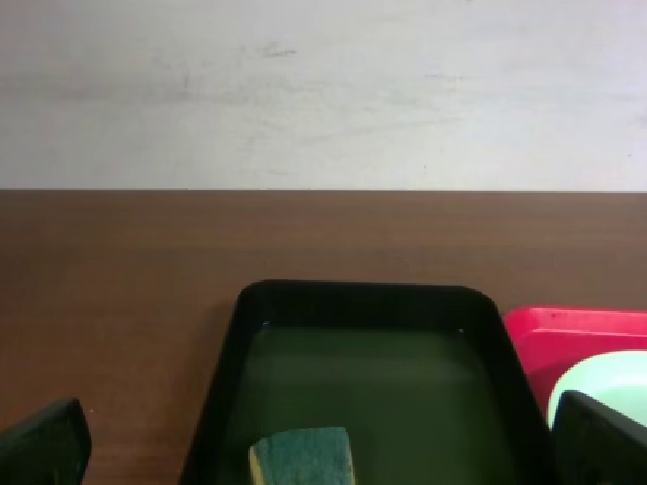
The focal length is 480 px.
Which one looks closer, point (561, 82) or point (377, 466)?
point (377, 466)

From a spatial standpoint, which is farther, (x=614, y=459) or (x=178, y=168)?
(x=178, y=168)

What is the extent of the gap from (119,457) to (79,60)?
471mm

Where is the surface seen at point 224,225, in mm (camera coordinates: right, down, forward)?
(-112, -19, 537)

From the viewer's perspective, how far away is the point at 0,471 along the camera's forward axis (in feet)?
0.23

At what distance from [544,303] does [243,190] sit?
389 millimetres

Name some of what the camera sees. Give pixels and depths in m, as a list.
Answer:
- sponge [304,471]: 0.236 m
- green tray [358,294]: 0.367 m

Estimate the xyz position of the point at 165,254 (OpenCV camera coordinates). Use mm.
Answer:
(-160, 13, 479)

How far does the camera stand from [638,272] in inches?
18.05

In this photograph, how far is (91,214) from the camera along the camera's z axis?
56.1cm

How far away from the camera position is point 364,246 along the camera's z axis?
499 mm

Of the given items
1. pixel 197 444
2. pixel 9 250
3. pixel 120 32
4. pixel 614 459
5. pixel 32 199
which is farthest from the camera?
pixel 32 199

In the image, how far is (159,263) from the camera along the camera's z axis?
46.4 cm

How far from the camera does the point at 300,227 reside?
53.5cm

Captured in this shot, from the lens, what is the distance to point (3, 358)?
13.50 inches

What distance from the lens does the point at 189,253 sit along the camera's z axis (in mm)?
483

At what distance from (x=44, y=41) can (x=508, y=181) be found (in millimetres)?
593

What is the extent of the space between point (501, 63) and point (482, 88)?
34 millimetres
